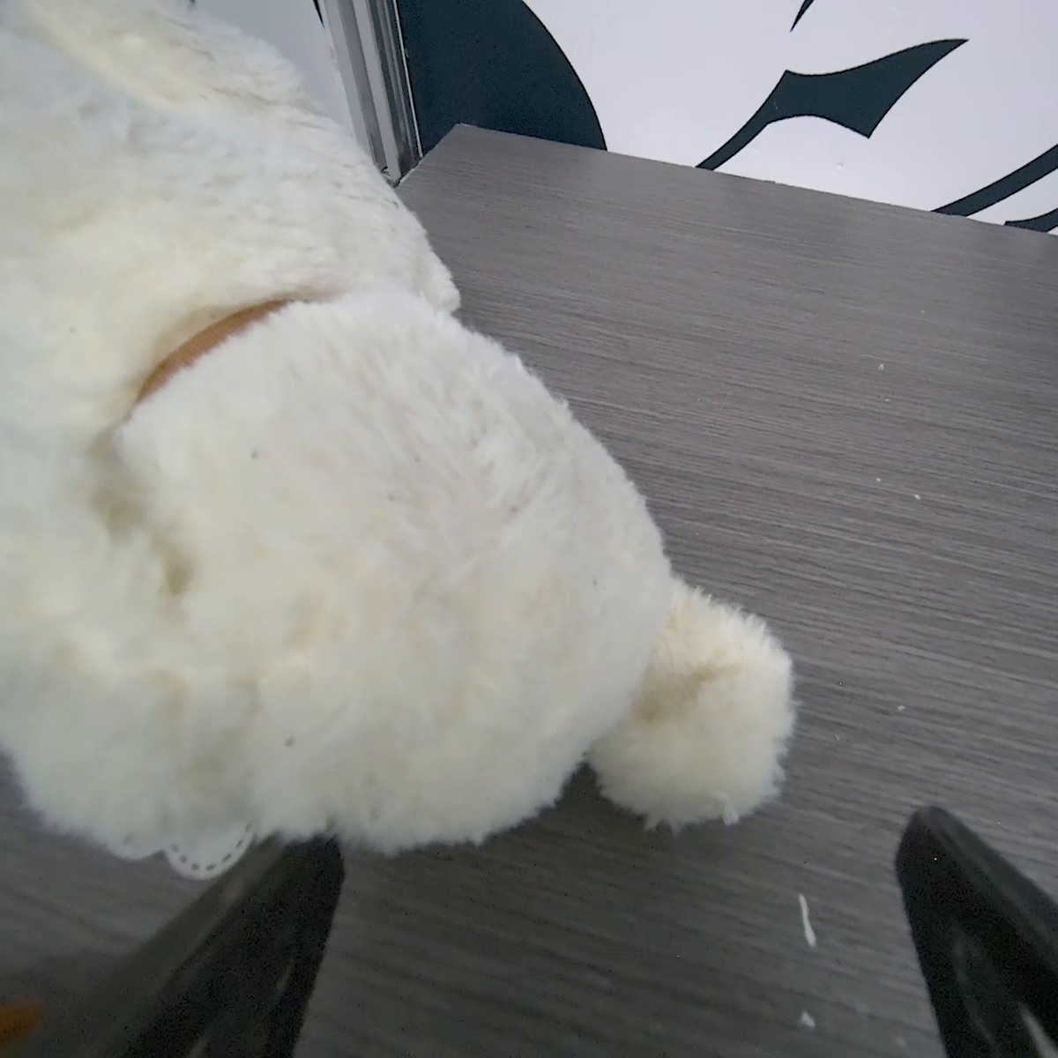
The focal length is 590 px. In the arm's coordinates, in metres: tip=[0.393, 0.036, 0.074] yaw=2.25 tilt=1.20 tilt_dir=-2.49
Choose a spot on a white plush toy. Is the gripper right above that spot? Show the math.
White plush toy: at (242, 545)
Going straight down, the gripper lands at: (586, 921)
Error right in the picture ≈ -0.053 m
Error up in the picture ≈ 0.026 m
Picture right, in the arm's axes = (cos(yaw), sin(yaw)) = (cos(2.25), sin(2.25)) = (-0.628, 0.778)
Picture up, in the arm's axes = (-sin(yaw), cos(yaw)) = (-0.778, -0.628)
Move = error right × picture right + error up × picture up = -0.053 × (-0.628, 0.778) + 0.026 × (-0.778, -0.628) = (0.013, -0.058) m
Target = tip + move = (0.393, 0.036) + (0.013, -0.058) = (0.406, -0.022) m
Distance to move = √(0.013² + (-0.058)²) = 0.059 m
Lined up (within 0.02 m)? 0.059 ≥ 0.02, so no
